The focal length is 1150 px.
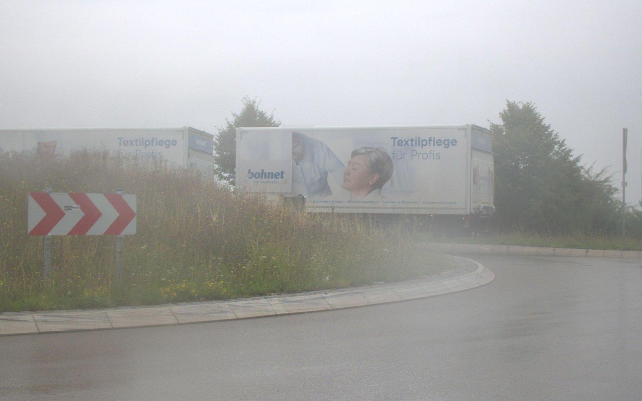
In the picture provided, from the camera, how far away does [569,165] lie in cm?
4302

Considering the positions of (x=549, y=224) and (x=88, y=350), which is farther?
(x=549, y=224)

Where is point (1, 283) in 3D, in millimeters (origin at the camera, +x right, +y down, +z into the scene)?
(-3648, 994, 13168)

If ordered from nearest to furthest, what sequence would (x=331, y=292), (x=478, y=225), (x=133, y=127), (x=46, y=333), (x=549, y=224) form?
(x=46, y=333)
(x=331, y=292)
(x=478, y=225)
(x=133, y=127)
(x=549, y=224)

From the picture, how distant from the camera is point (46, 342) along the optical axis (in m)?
10.9

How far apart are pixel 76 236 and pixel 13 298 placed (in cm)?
144

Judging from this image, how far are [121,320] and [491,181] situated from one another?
69.6ft

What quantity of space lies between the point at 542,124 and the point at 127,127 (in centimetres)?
1577

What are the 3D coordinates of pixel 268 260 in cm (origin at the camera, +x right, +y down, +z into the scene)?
(-63, 80, 1426)

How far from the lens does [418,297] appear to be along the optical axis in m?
15.2

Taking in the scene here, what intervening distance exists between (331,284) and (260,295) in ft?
4.38

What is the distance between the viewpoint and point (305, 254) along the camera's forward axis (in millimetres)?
17379

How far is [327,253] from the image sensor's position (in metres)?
18.3

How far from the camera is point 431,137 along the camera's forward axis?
32.5 metres

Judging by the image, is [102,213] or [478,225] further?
[478,225]

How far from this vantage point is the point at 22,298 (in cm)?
1267

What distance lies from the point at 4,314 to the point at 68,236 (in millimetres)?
1883

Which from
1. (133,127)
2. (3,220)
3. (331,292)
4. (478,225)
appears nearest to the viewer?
(3,220)

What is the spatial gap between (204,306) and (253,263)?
1.07 meters

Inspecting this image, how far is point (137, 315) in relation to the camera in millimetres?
11996

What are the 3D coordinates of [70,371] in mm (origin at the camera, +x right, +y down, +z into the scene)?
(-2002, 1399, 9240)

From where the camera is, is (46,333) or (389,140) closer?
(46,333)

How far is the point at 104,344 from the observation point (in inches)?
423
